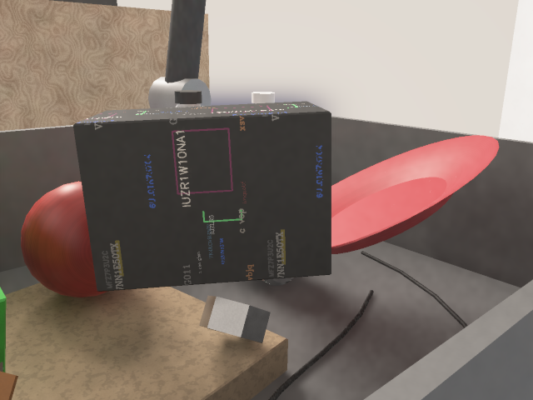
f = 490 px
Prompt: how far is the box at (206, 193) from the plate at (404, 190) in real life
Answer in metres. Tell me briefly.
Response: About 0.173 metres, straight-line.

Prompt: Are the camera and the nut at (235, 318) more than 0.2 metres apart?
Response: yes

Prompt: Say which is more distant from the camera: the box at (206, 193) or the surface at (478, 291). Tell me briefly.
Response: It would be the surface at (478, 291).

Prompt: Which is closer: the surface at (394, 293), the surface at (410, 387)? Tell me briefly.
Response: The surface at (410, 387) is closer to the camera.

Prompt: Camera-to-surface at (171, 338) range (metres)? Tell me briefly.
Response: Its depth is about 0.281 metres.

Prompt: Compute the norm of the vector from the surface at (444, 212) to the nut at (235, 318). Answer in metres. Tell me briefly.
Response: Looks like 0.258 metres.

Prompt: Is the separation between the plate at (404, 190) and the camera under 0.1 metres?
Response: no

Prompt: Looking at this photo, what's the depth of the surface at (6, 389) (metres)? Tell me briefly.
Response: Somewhere near 0.167 metres.

